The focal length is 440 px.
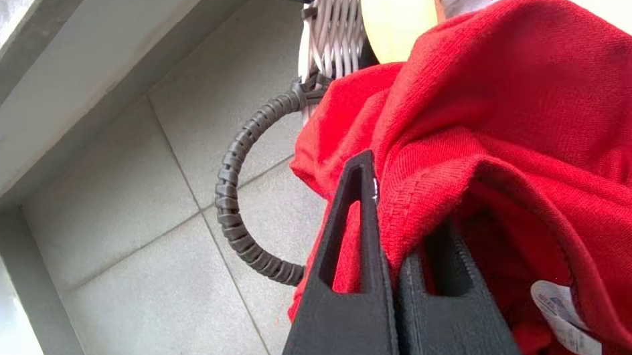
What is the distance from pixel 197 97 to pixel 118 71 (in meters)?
0.12

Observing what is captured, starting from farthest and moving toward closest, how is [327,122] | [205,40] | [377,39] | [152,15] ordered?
[205,40], [152,15], [377,39], [327,122]

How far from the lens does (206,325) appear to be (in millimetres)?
852

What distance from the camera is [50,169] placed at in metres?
0.95

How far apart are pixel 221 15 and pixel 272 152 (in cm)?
21.6

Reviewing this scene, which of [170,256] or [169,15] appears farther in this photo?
[170,256]

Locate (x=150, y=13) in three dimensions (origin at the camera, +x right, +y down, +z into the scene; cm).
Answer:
(-21.3, -21.3, 57.7)

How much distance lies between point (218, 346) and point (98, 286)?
355mm

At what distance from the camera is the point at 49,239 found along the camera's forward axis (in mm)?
1057

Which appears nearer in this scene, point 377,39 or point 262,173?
point 377,39

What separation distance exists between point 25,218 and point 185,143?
58.7 cm

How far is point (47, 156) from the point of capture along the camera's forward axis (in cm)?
86.6

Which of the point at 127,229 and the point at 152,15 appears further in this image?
the point at 127,229

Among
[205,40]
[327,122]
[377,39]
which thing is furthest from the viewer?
[205,40]

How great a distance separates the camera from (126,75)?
703 mm

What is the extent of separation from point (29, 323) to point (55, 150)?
1.579 feet

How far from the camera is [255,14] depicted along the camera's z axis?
25.37 inches

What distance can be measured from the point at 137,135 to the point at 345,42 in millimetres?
656

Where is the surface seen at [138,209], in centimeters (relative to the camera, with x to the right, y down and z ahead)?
(-34.6, 6.3, 86.9)

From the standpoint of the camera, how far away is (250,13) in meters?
0.65

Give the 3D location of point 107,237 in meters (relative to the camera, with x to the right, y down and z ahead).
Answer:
(-0.440, 0.127, 0.941)

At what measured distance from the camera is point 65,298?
1.09 m

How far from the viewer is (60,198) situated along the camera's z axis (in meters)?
0.99
